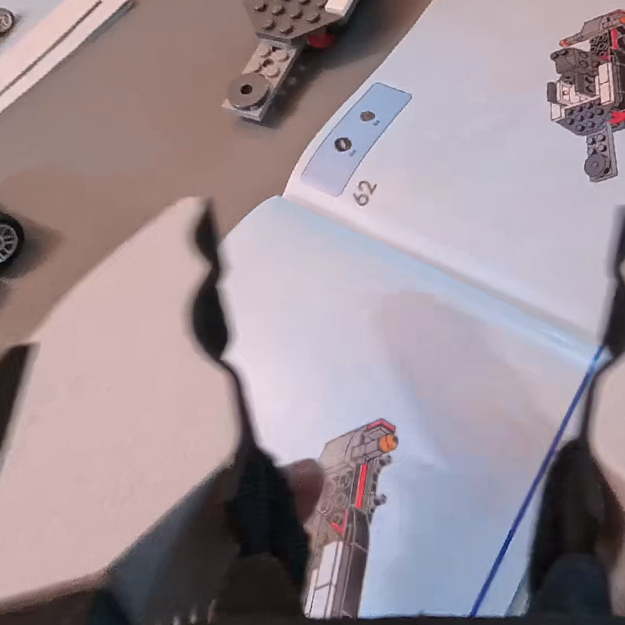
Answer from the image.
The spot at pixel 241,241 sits 21.5 centimeters from the camera.
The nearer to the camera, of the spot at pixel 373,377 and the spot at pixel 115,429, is the spot at pixel 115,429.
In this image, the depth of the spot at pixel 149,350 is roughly 9.2 centimeters.
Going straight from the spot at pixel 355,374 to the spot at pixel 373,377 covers 0.5 centimeters.
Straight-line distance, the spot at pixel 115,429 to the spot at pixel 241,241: 13.9 centimeters.
